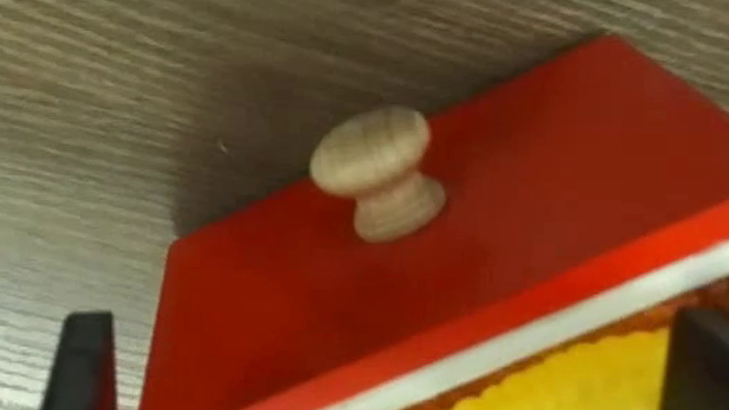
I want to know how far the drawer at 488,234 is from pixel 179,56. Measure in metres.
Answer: 0.091 metres
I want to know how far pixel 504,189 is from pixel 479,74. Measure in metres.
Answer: 0.057 metres
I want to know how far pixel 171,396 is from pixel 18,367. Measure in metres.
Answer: 0.106 metres
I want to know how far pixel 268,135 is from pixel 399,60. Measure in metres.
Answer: 0.036 metres
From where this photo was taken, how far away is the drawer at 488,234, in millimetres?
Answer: 184 millimetres
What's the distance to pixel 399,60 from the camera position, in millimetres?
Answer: 242 millimetres
